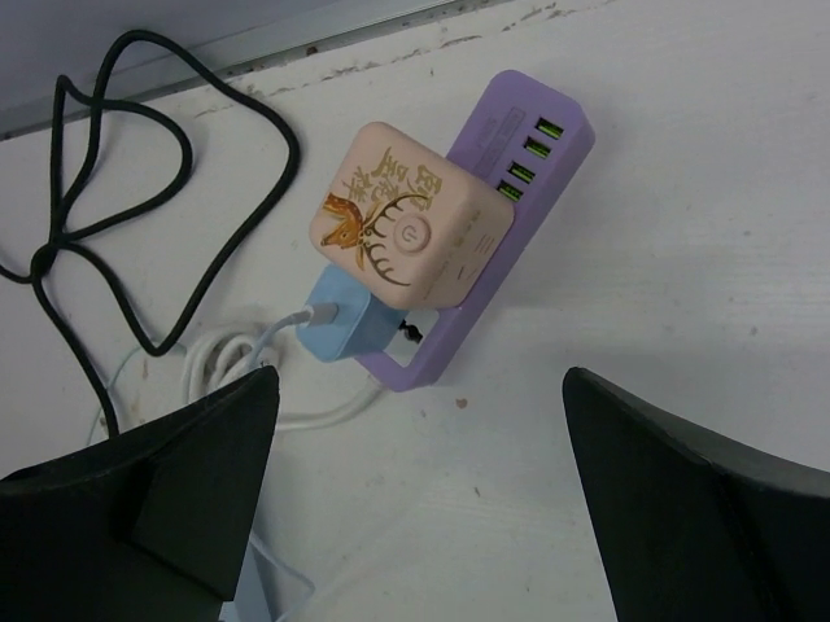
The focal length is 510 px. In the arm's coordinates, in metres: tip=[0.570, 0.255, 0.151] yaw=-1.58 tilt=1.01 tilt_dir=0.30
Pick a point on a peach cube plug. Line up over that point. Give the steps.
Peach cube plug: pixel (409, 233)
Where the gripper would land: (528, 368)
Error right in the picture: about -0.017 m
Error up in the picture: about 0.050 m
Picture right, in the arm's axes = (cos(yaw), sin(yaw)) = (cos(-1.58), sin(-1.58)) = (-0.009, -1.000)
Picture up, in the arm's axes = (-sin(yaw), cos(yaw)) = (1.000, -0.009)
Move = error right * picture right + error up * picture up = -0.017 * (-0.009, -1.000) + 0.050 * (1.000, -0.009) = (0.050, 0.017) m
New position = tip + move = (0.570, 0.255) + (0.050, 0.017) = (0.620, 0.272) m
Distance to move = sqrt(0.050^2 + 0.017^2) = 0.053 m
Lined up before moving (within 0.02 m)? 0.053 >= 0.02, so no
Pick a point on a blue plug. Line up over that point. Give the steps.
Blue plug: pixel (340, 331)
Where the gripper would land: (528, 368)
Error right in the picture: about -0.062 m
Error up in the picture: about 0.017 m
Picture right, in the arm's axes = (cos(yaw), sin(yaw)) = (cos(-1.58), sin(-1.58)) = (-0.009, -1.000)
Picture up, in the arm's axes = (-sin(yaw), cos(yaw)) = (1.000, -0.009)
Move = error right * picture right + error up * picture up = -0.062 * (-0.009, -1.000) + 0.017 * (1.000, -0.009) = (0.018, 0.062) m
New position = tip + move = (0.570, 0.255) + (0.018, 0.062) = (0.588, 0.317) m
Distance to move = sqrt(0.018^2 + 0.062^2) = 0.065 m
Lined up before moving (within 0.02 m)? 0.065 >= 0.02, so no
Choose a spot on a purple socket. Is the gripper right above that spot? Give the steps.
Purple socket: pixel (525, 143)
Where the gripper would land: (528, 368)
Error right in the picture: about 0.010 m
Error up in the picture: about 0.101 m
Picture right, in the arm's axes = (cos(yaw), sin(yaw)) = (cos(-1.58), sin(-1.58)) = (-0.009, -1.000)
Picture up, in the arm's axes = (-sin(yaw), cos(yaw)) = (1.000, -0.009)
Move = error right * picture right + error up * picture up = 0.010 * (-0.009, -1.000) + 0.101 * (1.000, -0.009) = (0.101, -0.011) m
New position = tip + move = (0.570, 0.255) + (0.101, -0.011) = (0.671, 0.244) m
Distance to move = sqrt(0.101^2 + (-0.011)^2) = 0.102 m
Lined up (within 0.02 m)? 0.102 >= 0.02, so no
